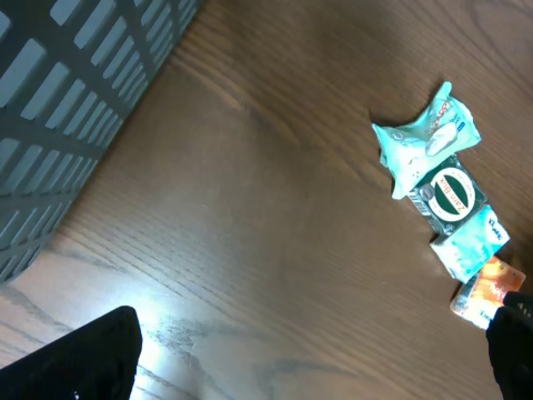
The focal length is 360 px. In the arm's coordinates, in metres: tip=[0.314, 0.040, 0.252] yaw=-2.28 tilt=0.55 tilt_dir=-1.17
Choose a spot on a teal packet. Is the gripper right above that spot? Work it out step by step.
Teal packet: pixel (418, 143)
Where the gripper would land: (238, 243)
Gap right in the image ≈ 0.166 m
Gap up in the image ≈ 0.098 m
Image right, in the arm's axes = (cos(yaw), sin(yaw)) = (cos(-2.28), sin(-2.28)) = (-0.651, -0.759)
Image up, in the arm's axes = (-sin(yaw), cos(yaw)) = (0.759, -0.651)
Move = gap right × image right + gap up × image up = 0.166 × (-0.651, -0.759) + 0.098 × (0.759, -0.651) = (-0.034, -0.190) m
Goal = tip + move = (0.314, 0.040) + (-0.034, -0.190) = (0.280, -0.150) m
Length of the move = √((-0.034)² + (-0.190)²) = 0.193 m
Lined up (within 0.02 m)? 0.193 ≥ 0.02, so no
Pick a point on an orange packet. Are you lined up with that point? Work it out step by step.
Orange packet: pixel (478, 300)
Where the gripper would land: (238, 243)
Gap right in the image ≈ 0.246 m
Gap up in the image ≈ -0.061 m
Image right, in the arm's axes = (cos(yaw), sin(yaw)) = (cos(-2.28), sin(-2.28)) = (-0.651, -0.759)
Image up, in the arm's axes = (-sin(yaw), cos(yaw)) = (0.759, -0.651)
Move = gap right × image right + gap up × image up = 0.246 × (-0.651, -0.759) + (-0.061) × (0.759, -0.651) = (-0.206, -0.147) m
Goal = tip + move = (0.314, 0.040) + (-0.206, -0.147) = (0.108, -0.107) m
Length of the move = √((-0.206)² + (-0.147)²) = 0.253 m
Lined up (within 0.02 m)? 0.253 ≥ 0.02, so no
